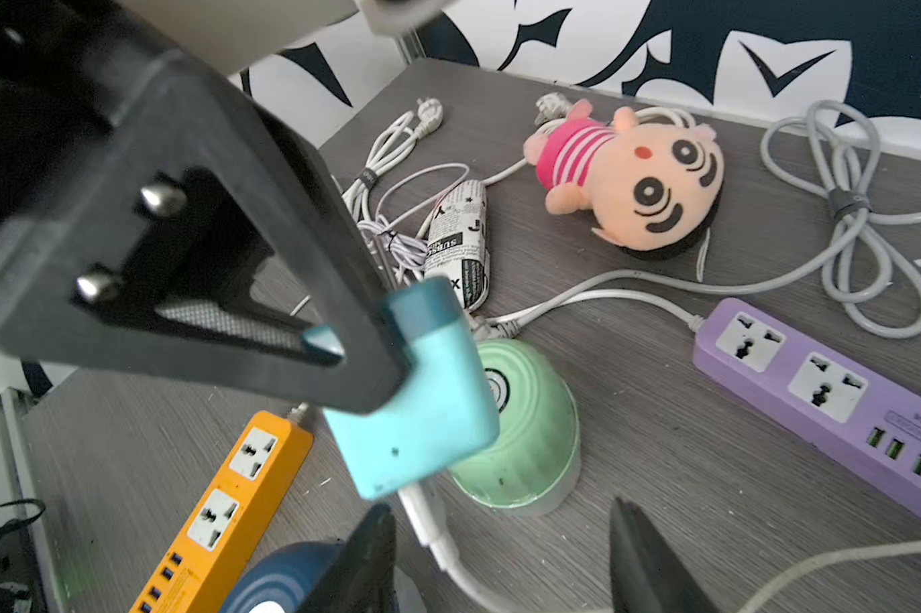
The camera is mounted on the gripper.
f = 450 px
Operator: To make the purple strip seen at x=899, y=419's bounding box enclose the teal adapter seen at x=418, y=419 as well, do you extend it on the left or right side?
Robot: left
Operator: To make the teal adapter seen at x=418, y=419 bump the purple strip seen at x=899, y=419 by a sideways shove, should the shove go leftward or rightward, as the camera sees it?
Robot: rightward
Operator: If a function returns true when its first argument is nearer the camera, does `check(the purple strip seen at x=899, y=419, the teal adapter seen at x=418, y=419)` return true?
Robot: no
